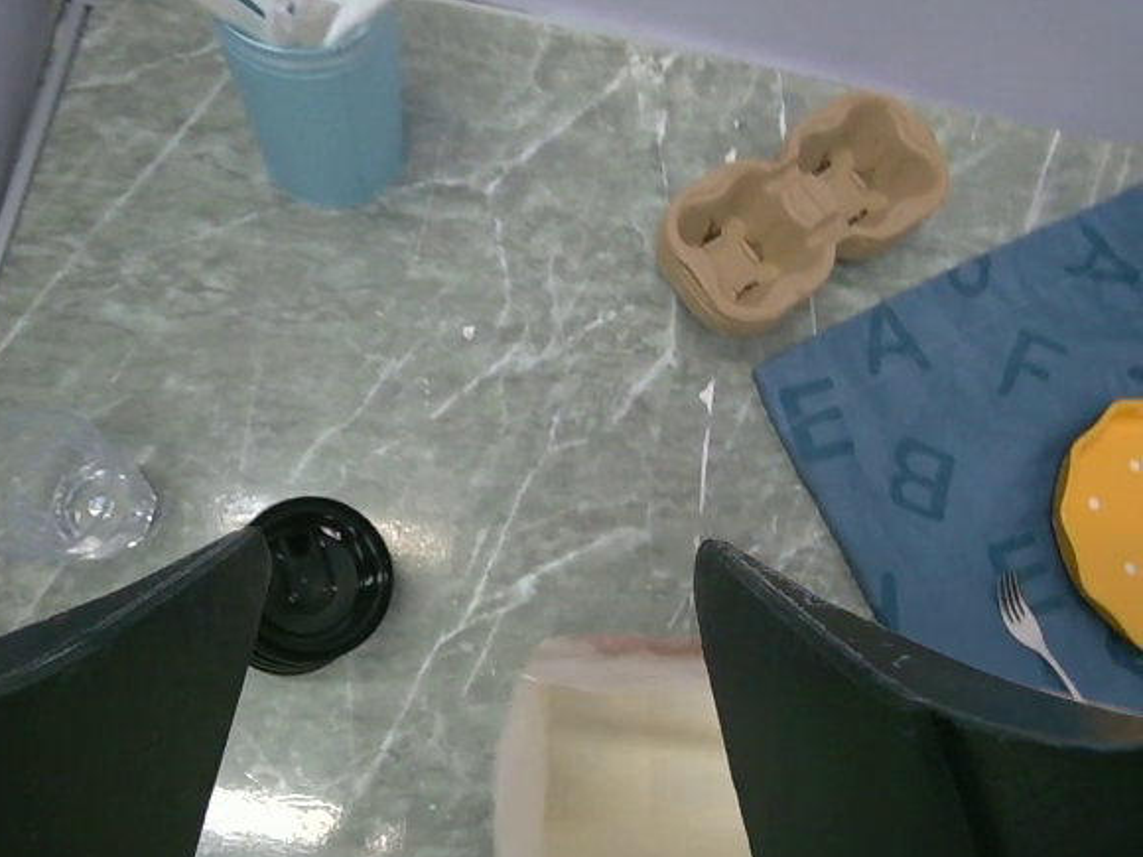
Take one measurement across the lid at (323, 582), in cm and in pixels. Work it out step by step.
Physical span ≈ 9.0 cm
Edges: (323, 499), (323, 664)
Span in pixels = 664 − 499 = 165 px
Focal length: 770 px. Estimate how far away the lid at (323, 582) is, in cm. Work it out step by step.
Distance from the camera = focal length × physical span ÷ span in pixels = 770 × 9.0 ÷ 165 = 42.0 cm
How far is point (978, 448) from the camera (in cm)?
55.9
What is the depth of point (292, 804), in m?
0.472
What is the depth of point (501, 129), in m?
0.588
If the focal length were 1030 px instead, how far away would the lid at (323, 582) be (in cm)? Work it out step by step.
Distance from the camera = focal length × physical span ÷ span in pixels = 1030 × 9.0 ÷ 165 = 56.2 cm
